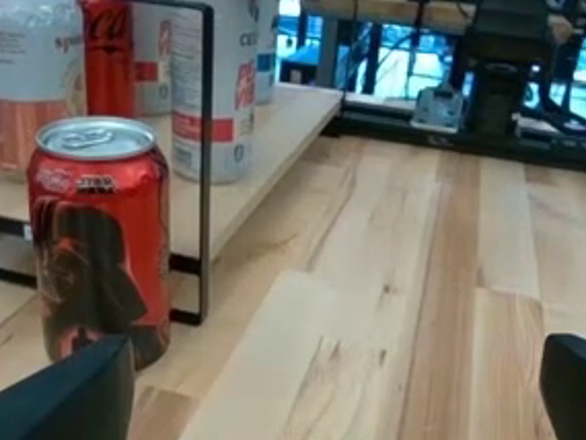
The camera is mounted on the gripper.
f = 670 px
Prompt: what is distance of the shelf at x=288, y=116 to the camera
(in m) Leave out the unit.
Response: 0.632

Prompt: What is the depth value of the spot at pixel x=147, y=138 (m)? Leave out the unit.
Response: 0.299

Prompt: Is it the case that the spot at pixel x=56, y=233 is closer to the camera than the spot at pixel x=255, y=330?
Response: Yes.

